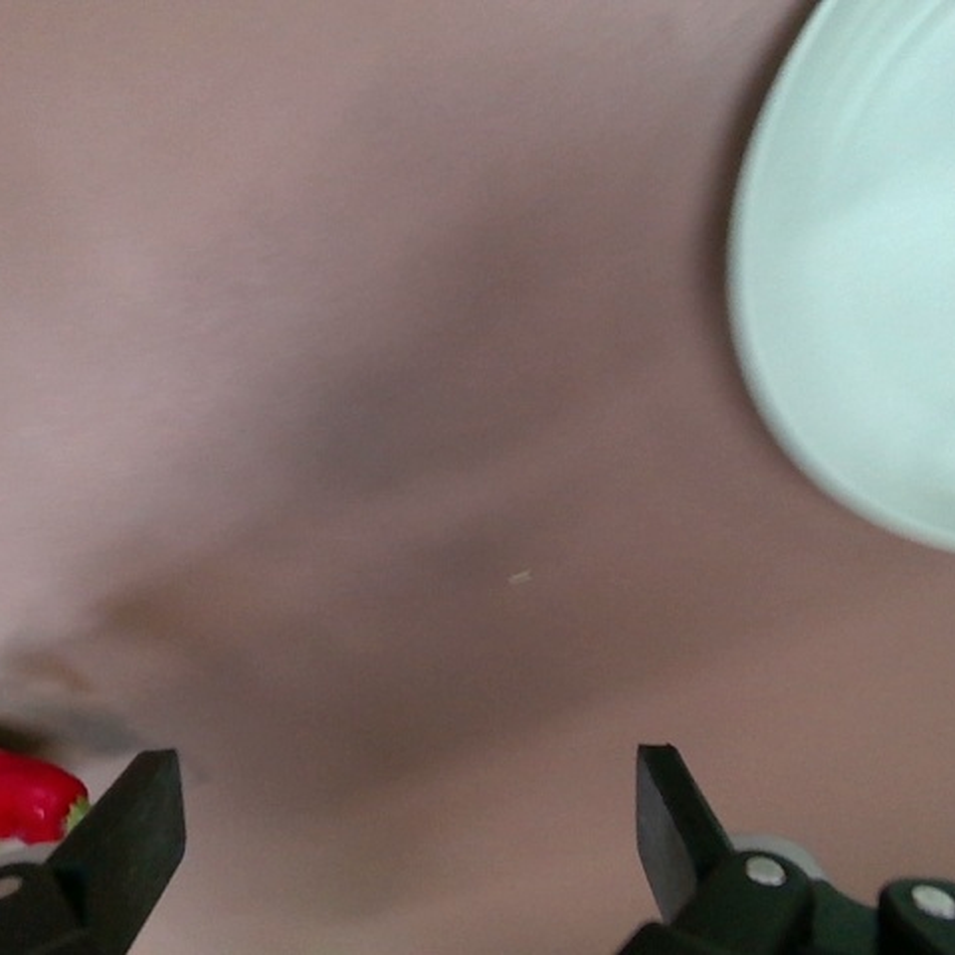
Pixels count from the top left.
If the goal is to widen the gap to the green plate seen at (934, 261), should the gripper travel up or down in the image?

down

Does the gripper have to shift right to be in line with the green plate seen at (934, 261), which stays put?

yep

